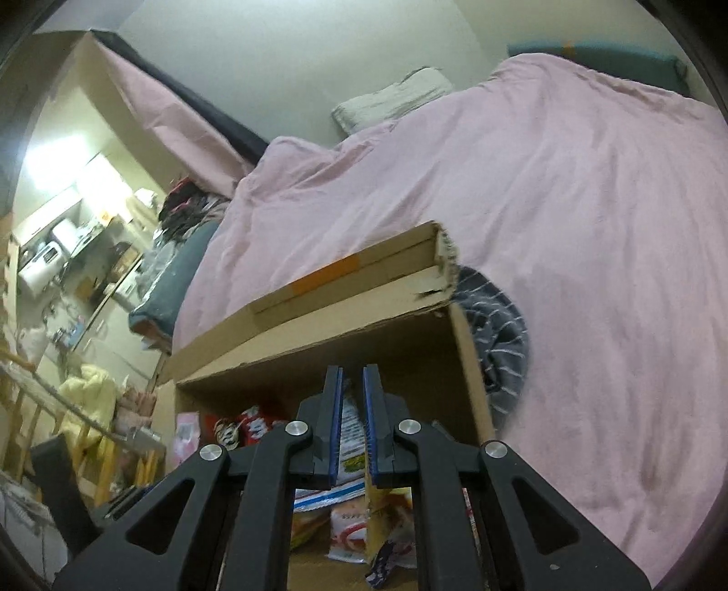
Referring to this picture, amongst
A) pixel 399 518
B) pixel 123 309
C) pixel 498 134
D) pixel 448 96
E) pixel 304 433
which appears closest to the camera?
pixel 304 433

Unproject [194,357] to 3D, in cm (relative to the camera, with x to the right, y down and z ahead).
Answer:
(-18.2, 6.3, 28.4)

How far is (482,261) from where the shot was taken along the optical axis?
1.072ft

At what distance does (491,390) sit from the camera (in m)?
0.201

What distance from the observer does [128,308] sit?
2019mm

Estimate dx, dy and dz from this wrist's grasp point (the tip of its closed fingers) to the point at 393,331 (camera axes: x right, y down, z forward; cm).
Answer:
(2.3, -1.9, 3.8)

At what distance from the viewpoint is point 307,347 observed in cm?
18.2

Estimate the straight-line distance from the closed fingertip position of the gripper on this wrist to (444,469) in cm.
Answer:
7.4

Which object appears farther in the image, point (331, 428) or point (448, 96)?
point (448, 96)

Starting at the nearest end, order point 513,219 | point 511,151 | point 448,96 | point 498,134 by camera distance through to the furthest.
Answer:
point 513,219 → point 511,151 → point 498,134 → point 448,96

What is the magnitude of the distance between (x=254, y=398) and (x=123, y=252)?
3.022 metres

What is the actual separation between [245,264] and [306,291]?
0.316 meters

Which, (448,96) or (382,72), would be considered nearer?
(448,96)

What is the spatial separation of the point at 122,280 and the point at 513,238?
9.787 feet

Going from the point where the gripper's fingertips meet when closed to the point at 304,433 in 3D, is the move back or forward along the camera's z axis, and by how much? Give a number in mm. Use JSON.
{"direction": "back", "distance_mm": 54}

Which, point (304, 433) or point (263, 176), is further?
point (263, 176)

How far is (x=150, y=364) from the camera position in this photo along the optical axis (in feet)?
6.796

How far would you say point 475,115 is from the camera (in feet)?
1.994

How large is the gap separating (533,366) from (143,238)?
3262 mm

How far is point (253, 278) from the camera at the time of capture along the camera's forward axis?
58.2cm

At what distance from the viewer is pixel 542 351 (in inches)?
8.44

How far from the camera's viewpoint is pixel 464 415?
0.198m

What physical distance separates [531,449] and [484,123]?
0.724 m

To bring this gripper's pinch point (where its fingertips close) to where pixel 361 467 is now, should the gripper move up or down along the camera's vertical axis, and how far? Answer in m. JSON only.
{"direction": "down", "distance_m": 0.082}

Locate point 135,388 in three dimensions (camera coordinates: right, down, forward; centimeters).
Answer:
(-178.6, 70.9, 171.9)

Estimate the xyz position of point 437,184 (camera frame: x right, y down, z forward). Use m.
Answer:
(0.161, -0.224, 0.485)

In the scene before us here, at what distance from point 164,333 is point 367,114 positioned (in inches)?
48.69
